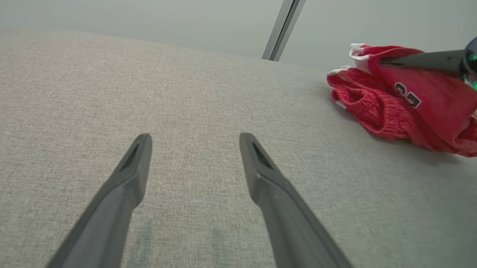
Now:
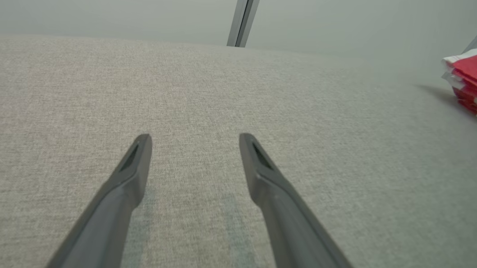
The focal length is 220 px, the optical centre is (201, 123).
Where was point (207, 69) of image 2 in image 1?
[246, 74]
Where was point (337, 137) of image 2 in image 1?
[339, 132]
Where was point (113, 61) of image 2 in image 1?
[178, 61]
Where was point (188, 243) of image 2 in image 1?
[230, 168]
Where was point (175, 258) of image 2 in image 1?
[222, 173]
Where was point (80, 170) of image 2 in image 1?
[168, 122]
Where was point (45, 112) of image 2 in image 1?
[141, 88]
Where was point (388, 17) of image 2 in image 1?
[421, 47]
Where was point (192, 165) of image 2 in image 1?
[234, 131]
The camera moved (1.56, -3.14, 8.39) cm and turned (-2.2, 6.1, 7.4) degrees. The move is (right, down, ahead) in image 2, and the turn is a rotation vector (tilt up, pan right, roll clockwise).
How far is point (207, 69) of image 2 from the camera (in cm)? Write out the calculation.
In image 1: (246, 74)
Lens distortion: small
With the camera's turn undone = (246, 74) rotated by (2.2, -6.1, -7.4) degrees = (215, 62)
Parallax in x = 215 − 207 = 8 px, too small to triangulate
Estimated depth ≈ 26.2 cm
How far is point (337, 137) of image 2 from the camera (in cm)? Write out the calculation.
In image 1: (339, 132)
Lens distortion: small
With the camera's turn undone = (339, 132) rotated by (2.2, -6.1, -7.4) degrees = (308, 108)
Parallax in x = 308 − 337 = -29 px
Pixels from centre = 308 − 201 = 107 px
Depth = (focal length × move right − pixels from centre × move ahead) / parallax = (220 × 1.56 − 107 × 8.39) / (-29) = (343.2 − 897.73) / (-29) = -554.53 / (-29) = 19.1 cm
